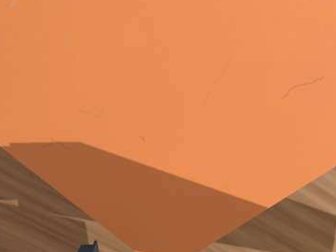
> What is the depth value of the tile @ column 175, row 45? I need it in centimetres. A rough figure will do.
around 8 centimetres
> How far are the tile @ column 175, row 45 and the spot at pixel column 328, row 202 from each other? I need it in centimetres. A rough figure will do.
around 6 centimetres
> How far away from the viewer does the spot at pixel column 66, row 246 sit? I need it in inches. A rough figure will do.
around 5 inches
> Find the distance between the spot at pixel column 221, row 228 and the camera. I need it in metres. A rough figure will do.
around 0.11 metres
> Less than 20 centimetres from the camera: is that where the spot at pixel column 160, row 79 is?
yep
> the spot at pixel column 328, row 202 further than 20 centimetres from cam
nope
